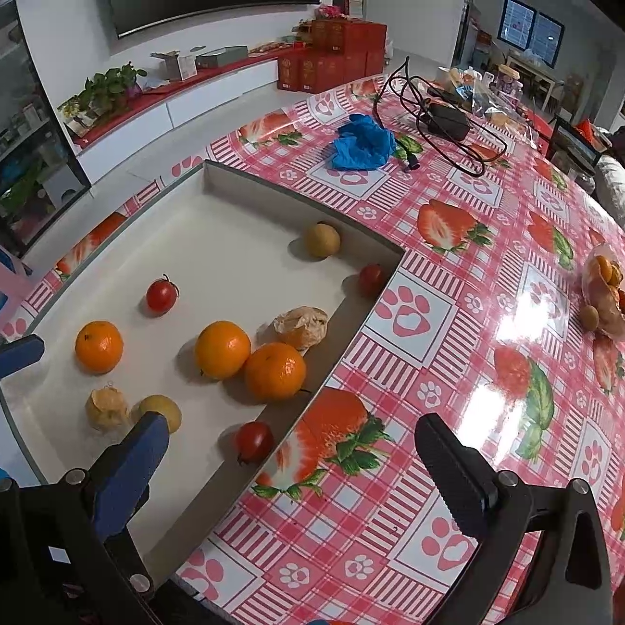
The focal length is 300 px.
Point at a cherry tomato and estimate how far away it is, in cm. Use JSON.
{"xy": [254, 441], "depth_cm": 15.7}
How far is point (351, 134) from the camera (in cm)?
32.3
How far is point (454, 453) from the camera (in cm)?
7.5
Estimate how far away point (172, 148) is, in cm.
125.8
